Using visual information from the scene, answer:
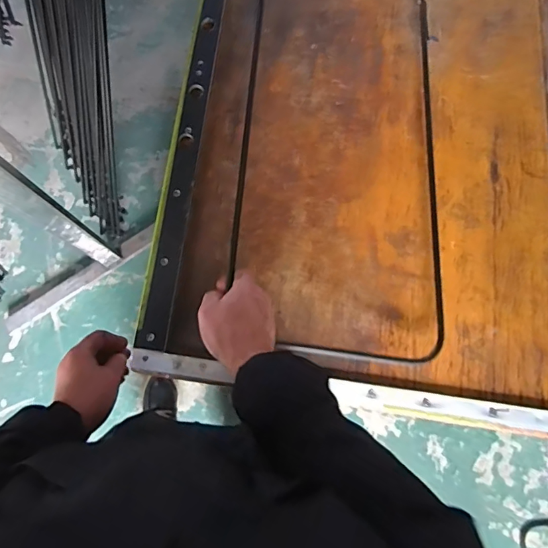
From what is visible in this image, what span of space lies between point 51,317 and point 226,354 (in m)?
1.129

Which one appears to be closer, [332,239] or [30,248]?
[332,239]

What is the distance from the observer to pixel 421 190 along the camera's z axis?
0.778 metres

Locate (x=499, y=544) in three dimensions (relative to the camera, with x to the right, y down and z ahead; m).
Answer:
(0.610, 0.732, 1.435)

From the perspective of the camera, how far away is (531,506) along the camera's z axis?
4.744ft

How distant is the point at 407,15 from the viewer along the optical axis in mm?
839

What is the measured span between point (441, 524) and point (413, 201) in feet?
1.671

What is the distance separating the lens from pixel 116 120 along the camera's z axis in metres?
1.573

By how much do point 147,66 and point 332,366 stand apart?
1411 millimetres

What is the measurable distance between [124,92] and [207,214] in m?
1.155

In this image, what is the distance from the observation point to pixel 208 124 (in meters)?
0.765

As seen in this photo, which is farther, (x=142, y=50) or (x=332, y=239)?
(x=142, y=50)

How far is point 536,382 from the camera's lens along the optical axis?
73.0 centimetres

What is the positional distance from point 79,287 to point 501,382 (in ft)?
3.986

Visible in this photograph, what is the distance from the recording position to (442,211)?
2.535ft

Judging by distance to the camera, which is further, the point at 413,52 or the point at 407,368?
the point at 413,52

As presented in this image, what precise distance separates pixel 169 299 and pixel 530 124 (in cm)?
68.9

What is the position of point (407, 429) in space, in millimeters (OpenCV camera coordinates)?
(379, 443, 1446)

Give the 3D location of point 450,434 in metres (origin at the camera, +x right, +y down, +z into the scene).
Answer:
(0.502, 0.455, 1.455)

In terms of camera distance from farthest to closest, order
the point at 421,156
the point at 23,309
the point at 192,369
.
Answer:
the point at 23,309 → the point at 421,156 → the point at 192,369

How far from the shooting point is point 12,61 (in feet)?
4.847

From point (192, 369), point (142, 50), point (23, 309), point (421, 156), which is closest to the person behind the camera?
point (192, 369)

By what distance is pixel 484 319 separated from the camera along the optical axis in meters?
0.743
